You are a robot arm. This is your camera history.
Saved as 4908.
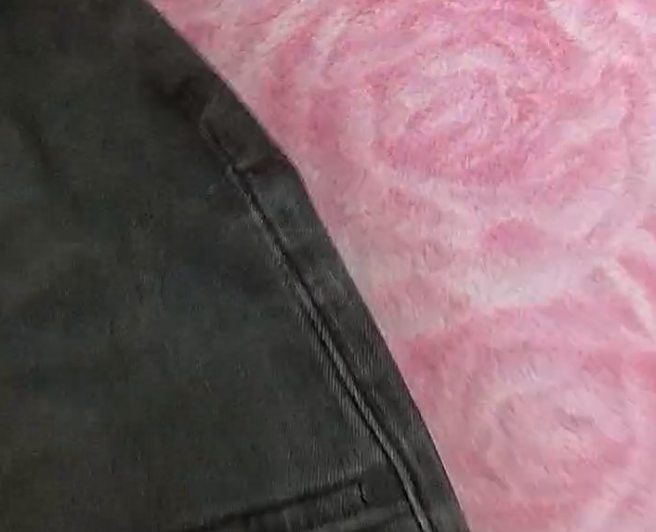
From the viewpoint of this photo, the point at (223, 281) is 161 mm away.
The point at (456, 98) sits 171 mm from the camera.
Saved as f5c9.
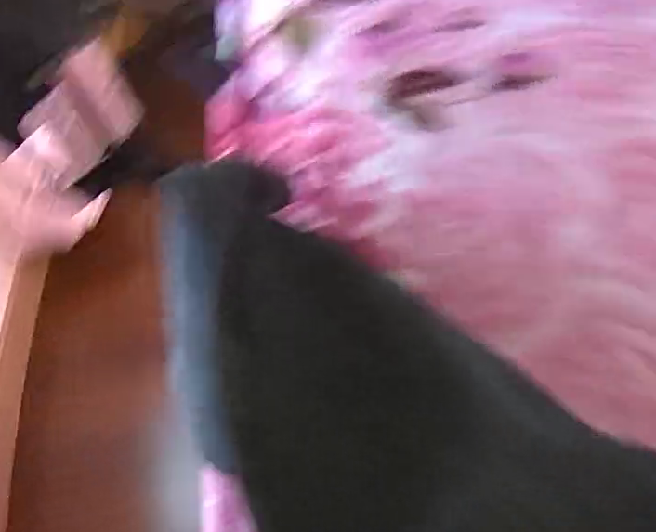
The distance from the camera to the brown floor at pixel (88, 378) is 1200 mm.
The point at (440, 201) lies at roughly 355 mm from the camera.
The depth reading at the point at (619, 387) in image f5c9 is 260 mm.
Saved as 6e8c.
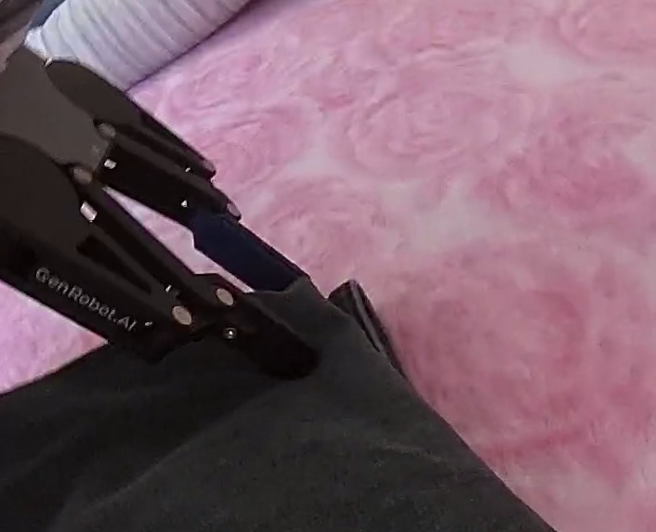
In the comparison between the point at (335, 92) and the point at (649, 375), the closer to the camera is the point at (649, 375).
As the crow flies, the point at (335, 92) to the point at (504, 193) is 189 mm.
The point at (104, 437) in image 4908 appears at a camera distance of 149 mm.
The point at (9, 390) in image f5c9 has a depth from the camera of 1196 mm.
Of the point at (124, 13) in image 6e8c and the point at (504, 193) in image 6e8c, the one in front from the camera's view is the point at (504, 193) in image 6e8c.
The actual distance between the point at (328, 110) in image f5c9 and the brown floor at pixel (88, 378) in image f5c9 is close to 925 mm.
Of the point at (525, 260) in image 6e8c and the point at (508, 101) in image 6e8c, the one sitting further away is the point at (508, 101) in image 6e8c.
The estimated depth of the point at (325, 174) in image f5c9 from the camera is 399 mm.
